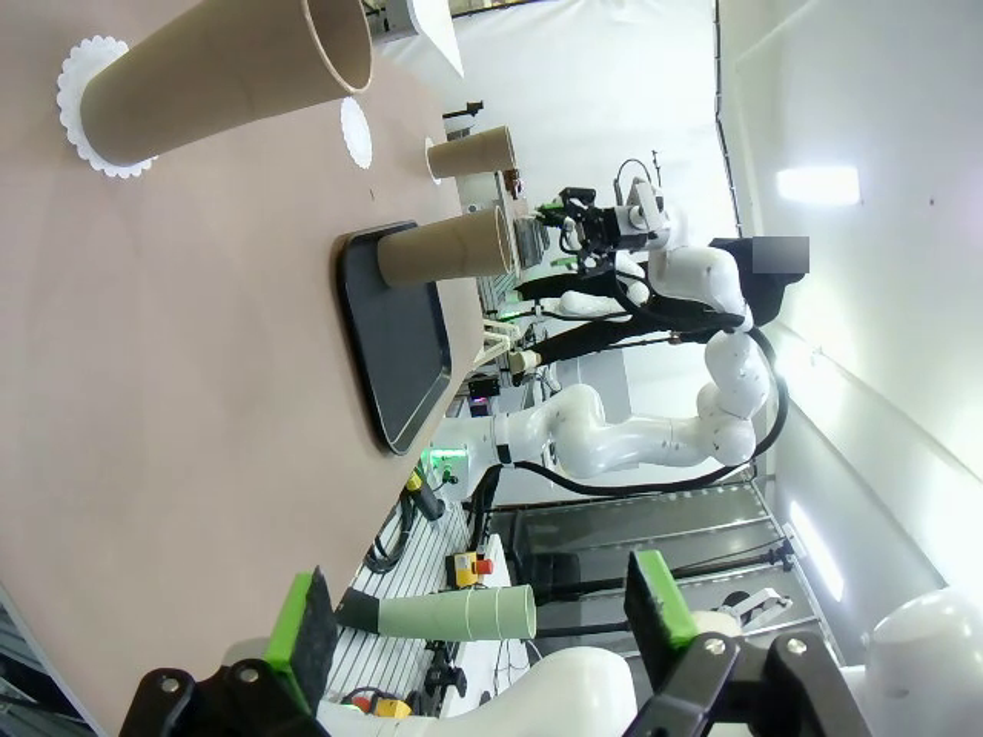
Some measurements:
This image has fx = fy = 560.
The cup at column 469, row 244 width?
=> 6.9 cm
